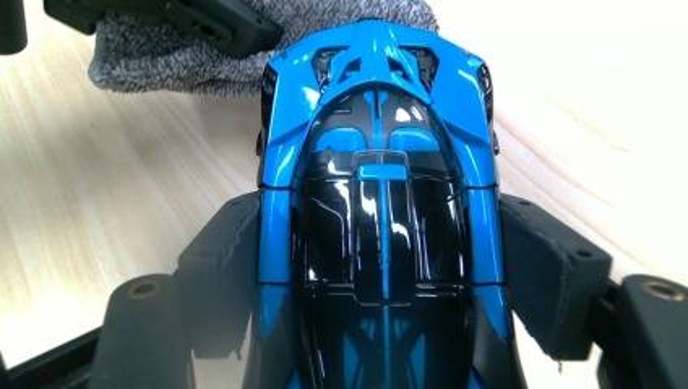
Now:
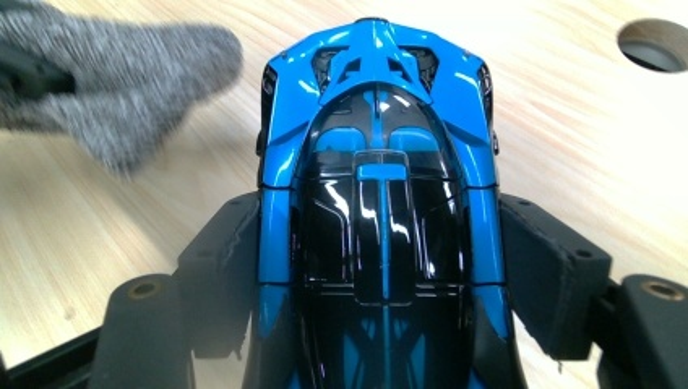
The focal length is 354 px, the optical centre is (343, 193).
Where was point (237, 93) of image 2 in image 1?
hidden
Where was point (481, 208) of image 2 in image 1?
moved
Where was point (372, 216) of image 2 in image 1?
moved
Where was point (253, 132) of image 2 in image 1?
hidden
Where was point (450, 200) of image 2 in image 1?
moved
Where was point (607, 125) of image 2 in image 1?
out of view
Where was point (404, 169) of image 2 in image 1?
moved
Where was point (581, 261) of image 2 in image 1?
on the gripper
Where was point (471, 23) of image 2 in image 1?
[612, 57]
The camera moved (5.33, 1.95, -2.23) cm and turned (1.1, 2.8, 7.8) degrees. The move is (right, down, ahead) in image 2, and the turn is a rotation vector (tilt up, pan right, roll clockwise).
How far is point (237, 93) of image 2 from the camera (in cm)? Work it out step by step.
Match in image 1: hidden, so can't triangulate
Depth by eye: about 24.5 cm
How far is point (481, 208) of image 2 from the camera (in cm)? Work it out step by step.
Match in image 1: it moved, so can't triangulate
Depth by eye: about 8.0 cm
